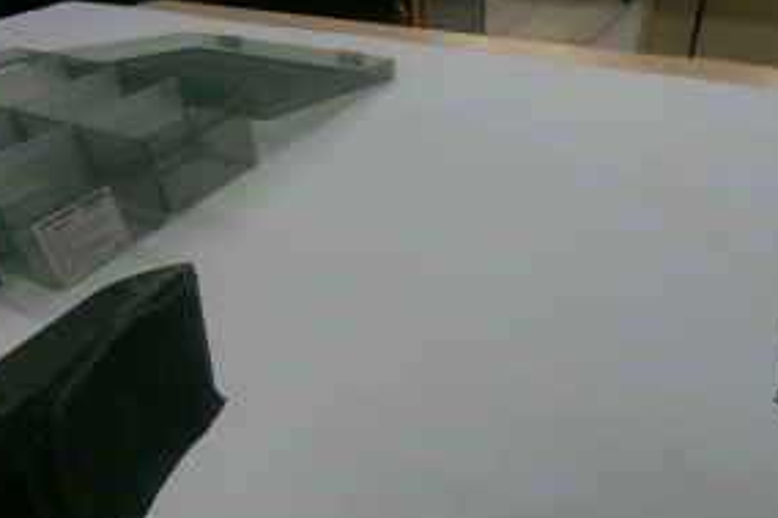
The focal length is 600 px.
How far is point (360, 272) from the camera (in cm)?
24.7
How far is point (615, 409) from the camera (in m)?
0.19
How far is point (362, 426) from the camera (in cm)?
18.6
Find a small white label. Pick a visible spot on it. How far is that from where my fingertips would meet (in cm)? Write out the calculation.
Where the fingertips would meet: at (500, 330), depth: about 11.2 cm
Small white label: at (80, 234), depth: about 24.3 cm
Forward = object depth - fingertip depth = 24.3 - 11.2 = 13.1 cm
Right of the fingertips: about -16.2 cm
Down from the fingertips: about -3.2 cm
Total distance = sqrt(forward^2 + right^2 + down^2) = sqrt(13.1^2 + (-16.2)^2 + (-3.2)^2) = 21.1 cm
